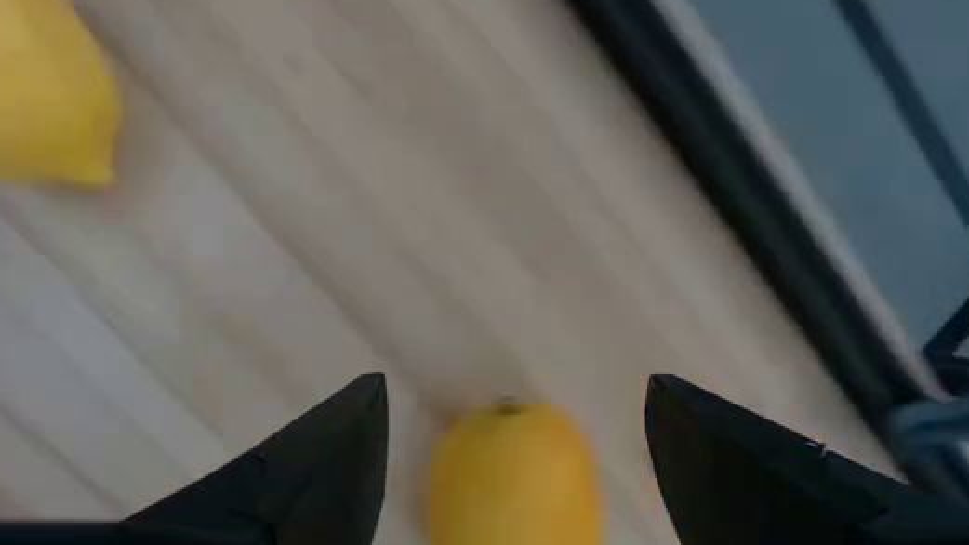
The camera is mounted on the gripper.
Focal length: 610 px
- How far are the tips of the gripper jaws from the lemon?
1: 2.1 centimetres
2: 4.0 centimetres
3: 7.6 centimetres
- 3
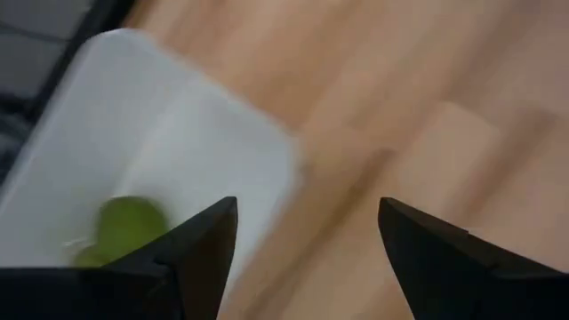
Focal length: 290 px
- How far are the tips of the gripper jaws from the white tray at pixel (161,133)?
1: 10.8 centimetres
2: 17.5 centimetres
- 2
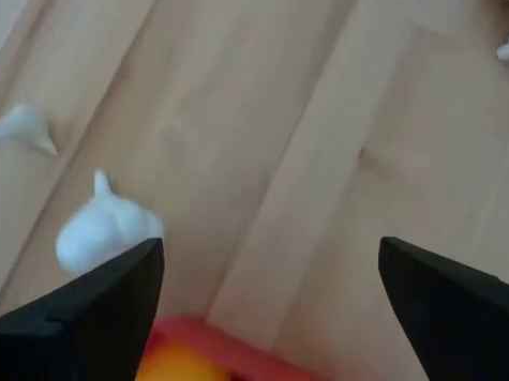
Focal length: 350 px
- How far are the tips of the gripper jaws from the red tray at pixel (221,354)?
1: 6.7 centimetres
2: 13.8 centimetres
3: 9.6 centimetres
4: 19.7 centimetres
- 3
